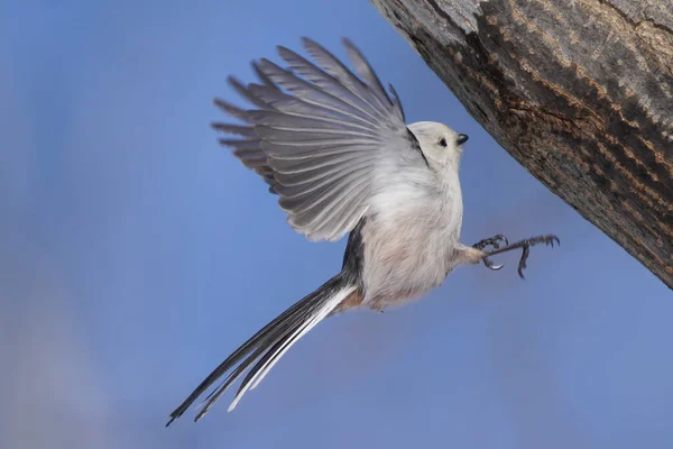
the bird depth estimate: 359 millimetres
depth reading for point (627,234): 339 millimetres
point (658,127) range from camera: 308 millimetres
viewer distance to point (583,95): 312 millimetres
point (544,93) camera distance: 317 millimetres
